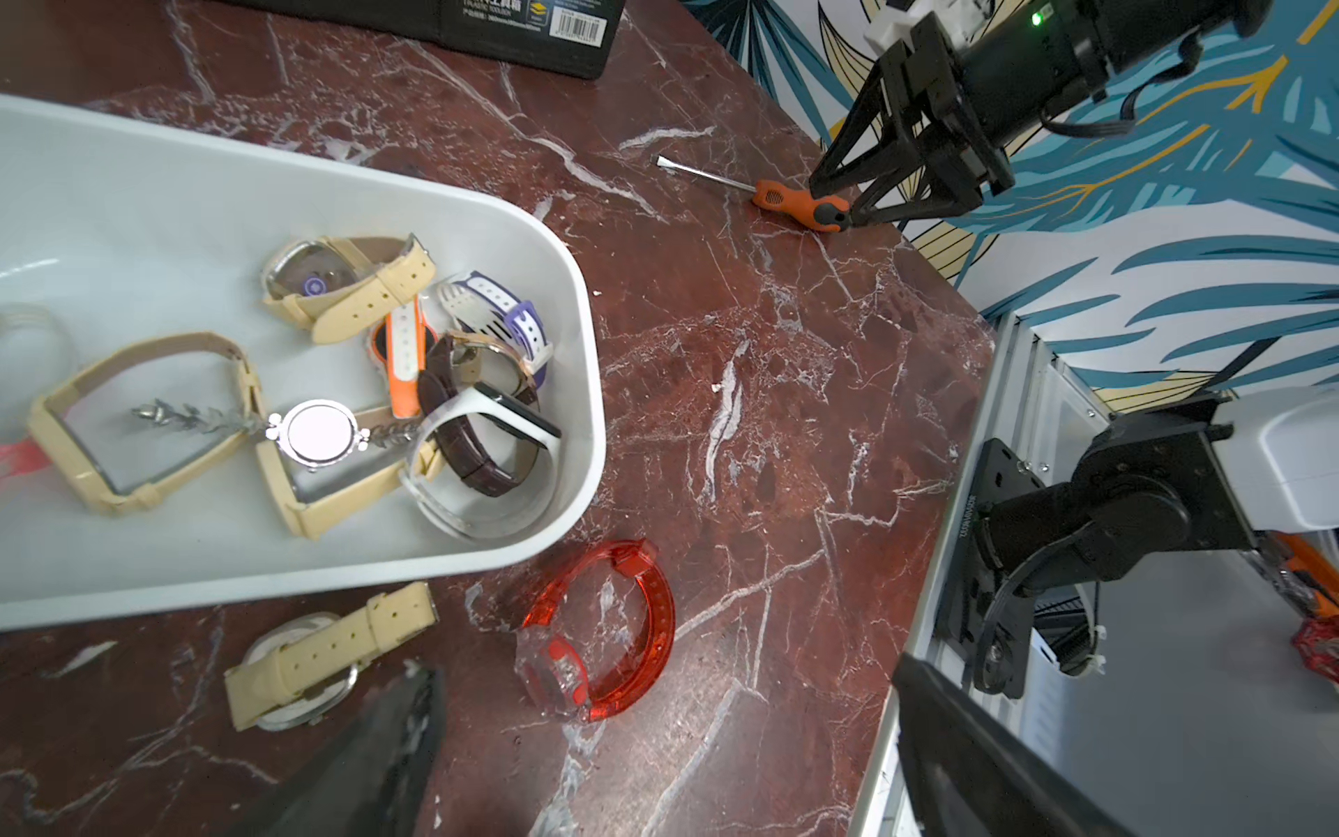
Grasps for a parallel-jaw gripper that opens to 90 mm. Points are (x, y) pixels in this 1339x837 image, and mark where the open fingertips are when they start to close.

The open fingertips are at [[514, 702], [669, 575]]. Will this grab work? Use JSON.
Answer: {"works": true}

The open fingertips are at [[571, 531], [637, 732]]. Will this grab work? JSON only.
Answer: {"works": false, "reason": "blocked"}

